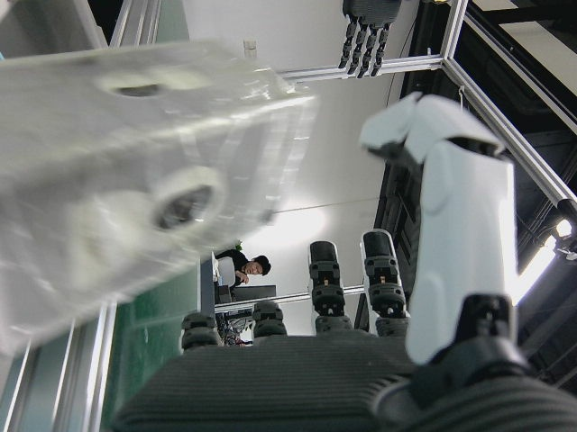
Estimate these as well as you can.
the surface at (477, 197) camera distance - 3.7 inches
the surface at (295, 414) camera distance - 3.2 inches
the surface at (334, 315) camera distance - 8.9 inches
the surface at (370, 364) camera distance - 3.7 inches
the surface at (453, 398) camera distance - 3.0 inches
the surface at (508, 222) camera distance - 3.7 inches
